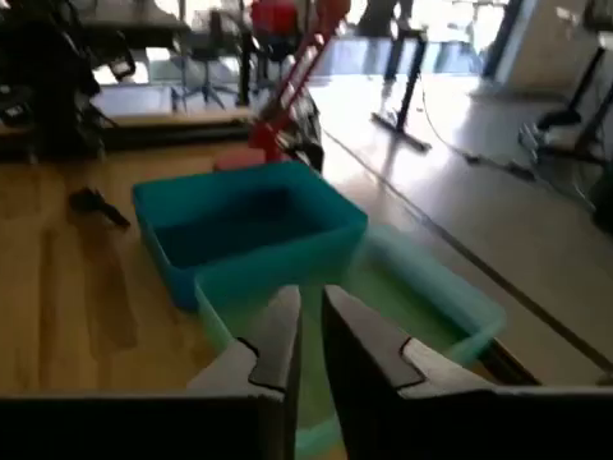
Relative to the camera, pixel 505,147 is deeper than pixel 132,237 by 2.98 m.
Pixel 565,64 appears at a camera distance of 4.22 m.
Pixel 87,73 lies at roughly 0.51 m from the camera.
Of pixel 79,317 and pixel 512,153, the more distant from the viewpoint is pixel 512,153.
Pixel 517,326 sits 1.81 m from the camera.
